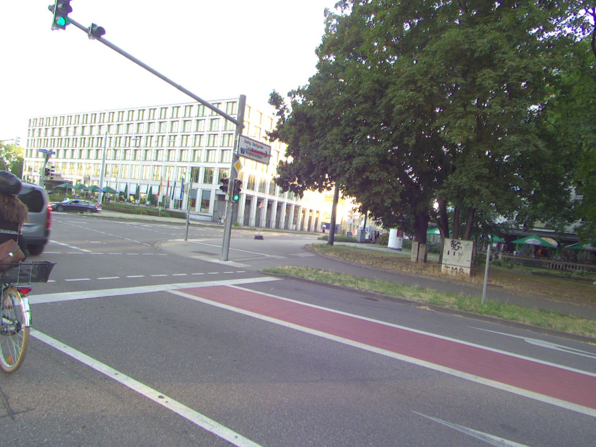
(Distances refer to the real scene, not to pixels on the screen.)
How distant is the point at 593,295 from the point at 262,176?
217 ft

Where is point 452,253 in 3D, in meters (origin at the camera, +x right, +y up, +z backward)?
(6.63, -1.23, -15.90)

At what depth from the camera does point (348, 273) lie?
1464 centimetres

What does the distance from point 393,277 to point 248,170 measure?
60.3m

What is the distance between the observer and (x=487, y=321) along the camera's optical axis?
9062mm

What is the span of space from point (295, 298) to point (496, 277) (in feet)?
37.3

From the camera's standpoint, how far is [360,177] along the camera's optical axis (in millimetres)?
14550

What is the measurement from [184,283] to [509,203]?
37.2 ft

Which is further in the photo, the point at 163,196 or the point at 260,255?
the point at 163,196

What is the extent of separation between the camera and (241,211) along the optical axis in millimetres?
71677

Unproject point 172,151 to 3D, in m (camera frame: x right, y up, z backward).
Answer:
(-26.57, 14.59, -77.30)

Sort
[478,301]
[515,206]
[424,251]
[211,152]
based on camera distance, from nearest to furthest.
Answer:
[478,301] < [515,206] < [424,251] < [211,152]

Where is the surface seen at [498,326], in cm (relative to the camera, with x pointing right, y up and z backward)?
(463, -230, -856)

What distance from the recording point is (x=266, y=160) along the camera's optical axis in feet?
50.9

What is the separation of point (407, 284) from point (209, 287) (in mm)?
7789

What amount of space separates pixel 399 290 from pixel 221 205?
61.1 meters

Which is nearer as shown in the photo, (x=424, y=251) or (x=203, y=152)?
(x=424, y=251)

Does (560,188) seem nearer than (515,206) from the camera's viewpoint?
No

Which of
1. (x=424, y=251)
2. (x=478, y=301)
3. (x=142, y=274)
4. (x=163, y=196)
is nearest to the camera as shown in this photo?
(x=142, y=274)

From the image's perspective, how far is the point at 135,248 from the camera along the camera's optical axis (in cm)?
1512

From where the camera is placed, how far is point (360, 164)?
44.4 feet

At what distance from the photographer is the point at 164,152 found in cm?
7837

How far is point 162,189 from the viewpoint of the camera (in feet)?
256
